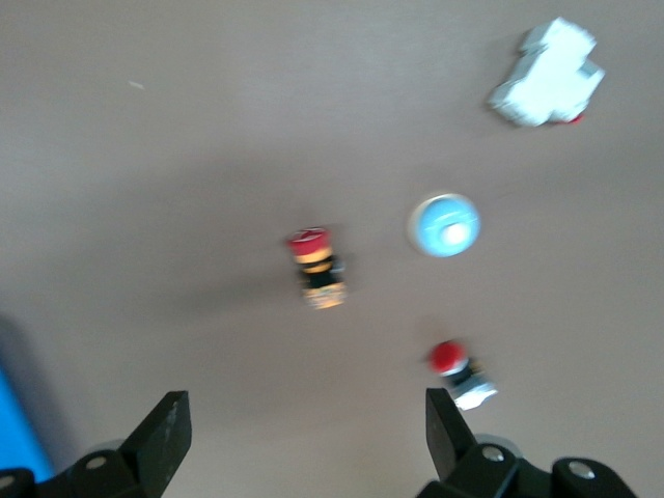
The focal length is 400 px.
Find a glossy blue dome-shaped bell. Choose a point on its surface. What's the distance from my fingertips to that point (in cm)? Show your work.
Where the fingertips would meet: at (307, 396), depth ≈ 16.4 cm
Glossy blue dome-shaped bell: at (443, 225), depth ≈ 37.9 cm
Ahead = object depth − fingertip depth = 37.9 − 16.4 = 21.5 cm
Right of the fingertips ≈ 11.4 cm
Down from the fingertips ≈ -8.3 cm
Total distance = √(ahead² + right² + down²) = √(21.5² + 11.4² + (-8.3)²) = 25.7 cm
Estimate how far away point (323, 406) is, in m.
0.47
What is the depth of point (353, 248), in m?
0.41
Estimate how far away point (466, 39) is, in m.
0.36
